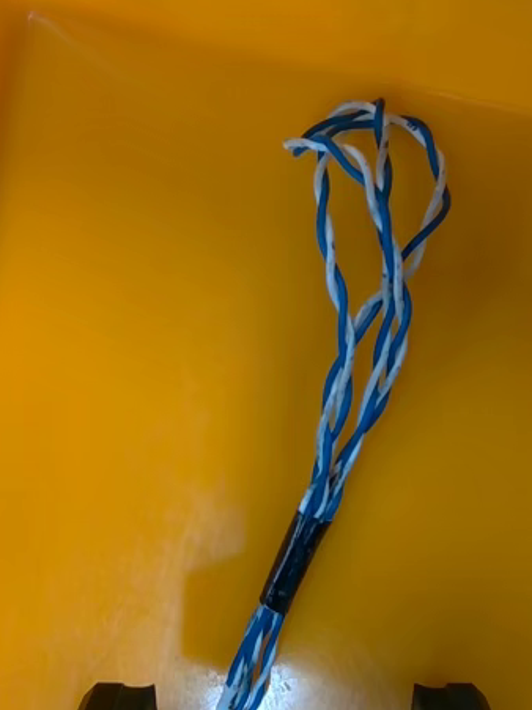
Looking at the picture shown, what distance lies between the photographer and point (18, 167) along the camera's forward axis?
0.388 ft

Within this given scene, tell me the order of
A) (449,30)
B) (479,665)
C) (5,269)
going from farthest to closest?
1. (5,269)
2. (479,665)
3. (449,30)

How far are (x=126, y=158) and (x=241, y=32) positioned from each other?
0.097 feet

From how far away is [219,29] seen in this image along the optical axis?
97 millimetres

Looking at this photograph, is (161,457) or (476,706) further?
(161,457)

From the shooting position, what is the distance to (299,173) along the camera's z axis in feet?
0.332

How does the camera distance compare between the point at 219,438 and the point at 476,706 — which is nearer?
the point at 476,706

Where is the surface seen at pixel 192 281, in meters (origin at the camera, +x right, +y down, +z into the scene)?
(-0.013, -0.013, 0.109)

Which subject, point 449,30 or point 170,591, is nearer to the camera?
point 449,30

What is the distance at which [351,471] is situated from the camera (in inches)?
3.99

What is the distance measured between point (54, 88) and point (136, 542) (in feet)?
0.275

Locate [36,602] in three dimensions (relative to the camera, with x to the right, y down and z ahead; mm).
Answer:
(-47, 51, 126)

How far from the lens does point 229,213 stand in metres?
0.106

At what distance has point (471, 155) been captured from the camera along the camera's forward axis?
0.303ft

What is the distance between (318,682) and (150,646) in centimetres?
3.4

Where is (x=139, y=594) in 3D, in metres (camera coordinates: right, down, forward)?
(-0.024, 0.046, 0.117)

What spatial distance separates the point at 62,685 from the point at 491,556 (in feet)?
0.301

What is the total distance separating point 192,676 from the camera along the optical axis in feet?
0.375

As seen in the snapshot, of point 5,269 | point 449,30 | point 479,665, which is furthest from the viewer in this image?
point 5,269

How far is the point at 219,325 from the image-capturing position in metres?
0.108

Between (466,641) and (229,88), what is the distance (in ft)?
0.321

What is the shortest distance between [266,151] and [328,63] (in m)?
0.016

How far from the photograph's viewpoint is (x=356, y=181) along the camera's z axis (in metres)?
0.093
